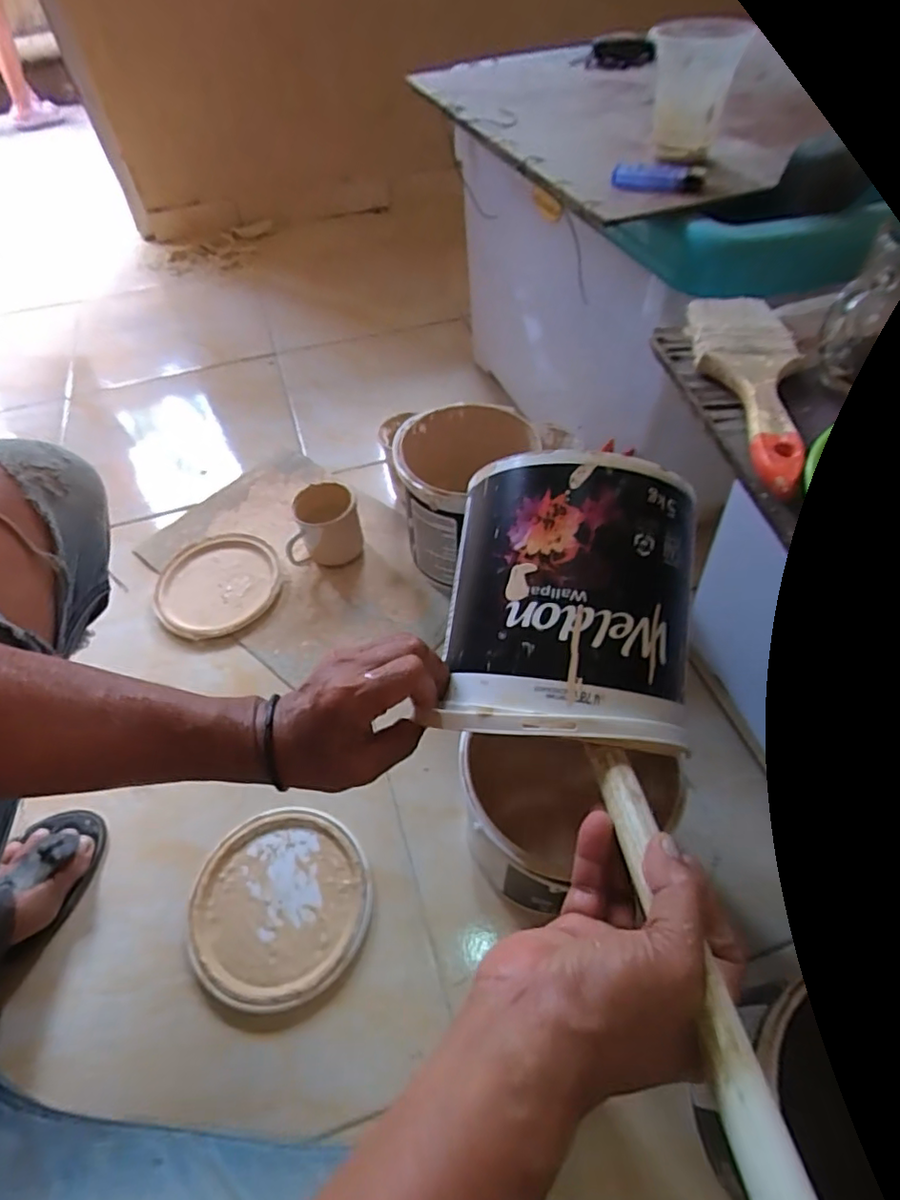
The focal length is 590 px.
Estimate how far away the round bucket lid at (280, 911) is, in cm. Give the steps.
Edge pixels: (280, 808), (280, 1014)
Physical span across the line of sight ≈ 20.6 cm
Span in pixels = 1014 - 808 = 206 px
Distance = focal length * physical span / span in pixels = 590 * 20.6 / 206 = 59.0 cm
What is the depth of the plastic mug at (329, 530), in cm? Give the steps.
Edge pixels: (324, 481), (324, 568)
Physical span across the line of sight ≈ 12.4 cm
Span in pixels = 568 - 481 = 87 px
Distance = focal length * physical span / span in pixels = 590 * 12.4 / 87 = 84.1 cm
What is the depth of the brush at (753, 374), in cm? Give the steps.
Edge pixels: (692, 300), (797, 487)
Physical span across the line of sight ≈ 13.8 cm
Span in pixels = sqrt((797 - 692)^2 + (487 - 300)^2) = 214 px
Distance = focal length * physical span / span in pixels = 590 * 13.8 / 214 = 38.0 cm
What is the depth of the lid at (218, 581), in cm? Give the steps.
Edge pixels: (155, 585), (283, 585)
Physical span across the line of sight ≈ 18.3 cm
Span in pixels = 283 - 155 = 128 px
Distance = focal length * physical span / span in pixels = 590 * 18.3 / 128 = 84.4 cm
